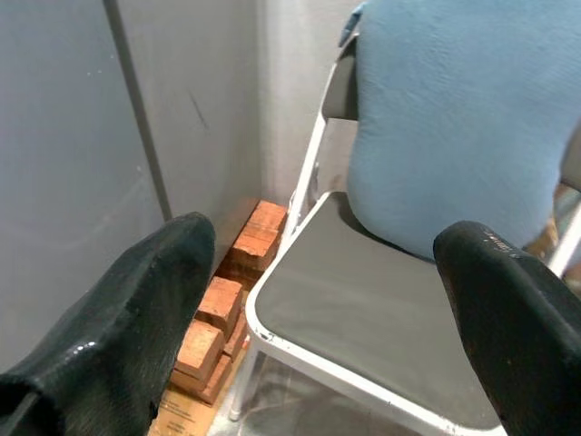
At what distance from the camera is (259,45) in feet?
2.625

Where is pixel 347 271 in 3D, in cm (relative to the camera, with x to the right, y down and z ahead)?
(9.4, 9.6, 60.7)

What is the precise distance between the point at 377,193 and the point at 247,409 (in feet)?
1.871

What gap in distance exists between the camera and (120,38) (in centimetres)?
40.1

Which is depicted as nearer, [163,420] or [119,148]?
[119,148]

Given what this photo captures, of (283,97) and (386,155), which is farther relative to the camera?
(283,97)

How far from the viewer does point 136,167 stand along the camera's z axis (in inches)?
18.92

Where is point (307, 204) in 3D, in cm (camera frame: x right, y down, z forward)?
(3.4, -1.6, 72.0)

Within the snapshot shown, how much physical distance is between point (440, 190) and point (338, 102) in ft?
0.736

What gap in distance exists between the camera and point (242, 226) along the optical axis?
38.28 inches

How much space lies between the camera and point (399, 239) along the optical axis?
64.1 centimetres

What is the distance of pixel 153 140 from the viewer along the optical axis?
49.8 centimetres

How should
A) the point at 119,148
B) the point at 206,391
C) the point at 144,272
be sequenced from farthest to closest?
the point at 206,391, the point at 119,148, the point at 144,272

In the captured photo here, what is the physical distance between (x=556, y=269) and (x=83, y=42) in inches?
27.08

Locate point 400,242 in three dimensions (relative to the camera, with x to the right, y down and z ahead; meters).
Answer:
(0.193, 0.051, 0.642)

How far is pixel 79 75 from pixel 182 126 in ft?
0.651

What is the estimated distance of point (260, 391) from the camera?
86.3cm

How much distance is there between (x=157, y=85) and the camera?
47.9 cm

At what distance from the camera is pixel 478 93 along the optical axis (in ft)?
1.616

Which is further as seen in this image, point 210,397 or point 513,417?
point 210,397

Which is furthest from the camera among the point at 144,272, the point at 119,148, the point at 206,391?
the point at 206,391

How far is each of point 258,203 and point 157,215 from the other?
50.6 centimetres

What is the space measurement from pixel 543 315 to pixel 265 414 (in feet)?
2.903
